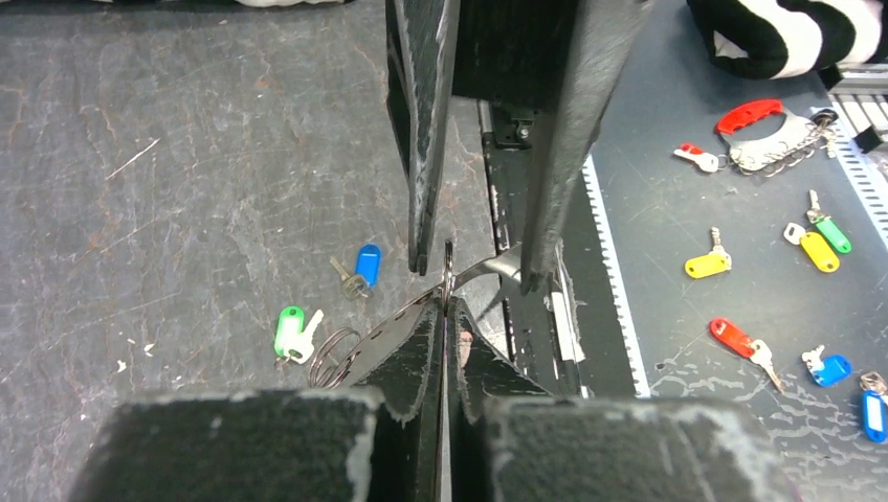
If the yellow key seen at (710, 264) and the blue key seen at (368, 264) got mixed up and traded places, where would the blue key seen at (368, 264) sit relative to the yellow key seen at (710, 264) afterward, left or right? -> Right
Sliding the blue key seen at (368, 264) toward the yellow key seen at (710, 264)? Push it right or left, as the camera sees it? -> Right
